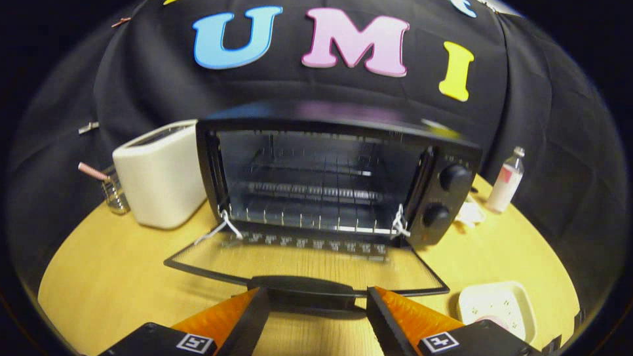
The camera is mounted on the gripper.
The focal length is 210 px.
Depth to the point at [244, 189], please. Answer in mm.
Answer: approximately 319 mm
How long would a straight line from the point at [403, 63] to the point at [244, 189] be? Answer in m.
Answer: approximately 0.704 m
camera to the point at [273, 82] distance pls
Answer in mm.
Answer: approximately 624 mm
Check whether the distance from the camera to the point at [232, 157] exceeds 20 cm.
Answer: yep
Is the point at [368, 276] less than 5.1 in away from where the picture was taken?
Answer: nope
